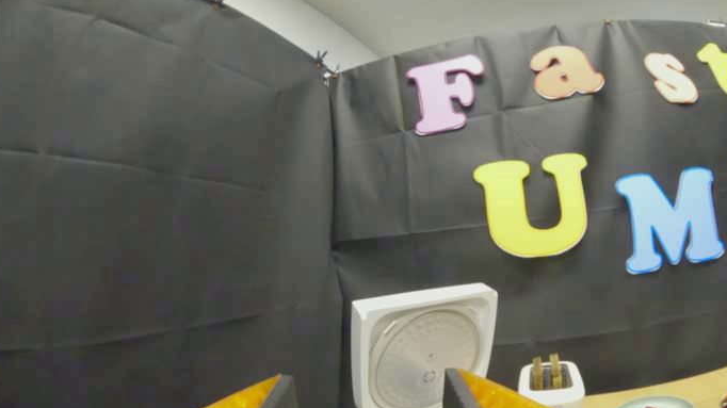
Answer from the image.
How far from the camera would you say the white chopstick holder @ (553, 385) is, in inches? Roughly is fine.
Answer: Around 20 inches.
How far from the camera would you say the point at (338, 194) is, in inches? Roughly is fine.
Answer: Around 50 inches.
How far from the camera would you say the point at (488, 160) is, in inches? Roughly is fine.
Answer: Around 40 inches.
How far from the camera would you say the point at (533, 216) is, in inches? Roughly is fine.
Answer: Around 36 inches.
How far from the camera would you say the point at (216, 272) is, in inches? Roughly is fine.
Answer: Around 31 inches.
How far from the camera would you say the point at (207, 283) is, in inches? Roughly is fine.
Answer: Around 29 inches.
